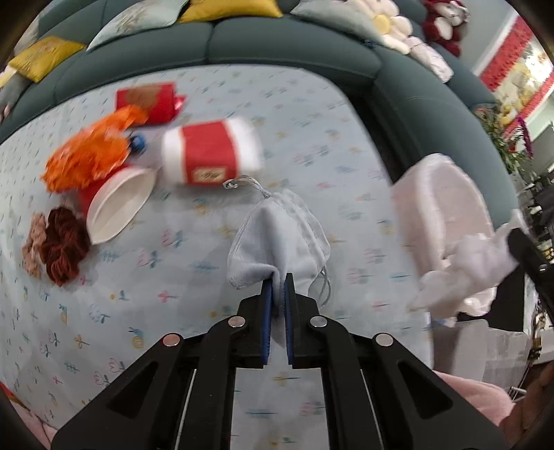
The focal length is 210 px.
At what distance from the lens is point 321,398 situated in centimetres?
13.9

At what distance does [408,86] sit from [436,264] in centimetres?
75.9

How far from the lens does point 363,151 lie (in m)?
0.26

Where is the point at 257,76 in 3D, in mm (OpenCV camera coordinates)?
(-34, -250, 295)

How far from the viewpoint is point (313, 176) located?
225 mm

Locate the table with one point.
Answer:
[104, 329]

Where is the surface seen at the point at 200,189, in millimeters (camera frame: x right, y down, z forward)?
(-75, -35, 196)

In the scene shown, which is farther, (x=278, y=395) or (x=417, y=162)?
(x=417, y=162)

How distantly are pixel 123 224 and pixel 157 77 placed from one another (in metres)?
0.28

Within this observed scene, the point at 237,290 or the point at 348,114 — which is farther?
the point at 348,114

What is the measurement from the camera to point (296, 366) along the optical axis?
6.4 centimetres

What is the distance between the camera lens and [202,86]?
0.27 meters

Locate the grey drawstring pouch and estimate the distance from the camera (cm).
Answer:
(277, 235), 13.4 cm

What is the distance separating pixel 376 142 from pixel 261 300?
1096 millimetres

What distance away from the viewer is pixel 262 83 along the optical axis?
0.29 meters

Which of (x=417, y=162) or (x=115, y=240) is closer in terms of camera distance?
(x=115, y=240)

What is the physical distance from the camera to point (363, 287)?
0.611 ft

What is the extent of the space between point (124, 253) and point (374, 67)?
3.280ft

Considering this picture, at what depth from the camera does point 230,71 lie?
293mm
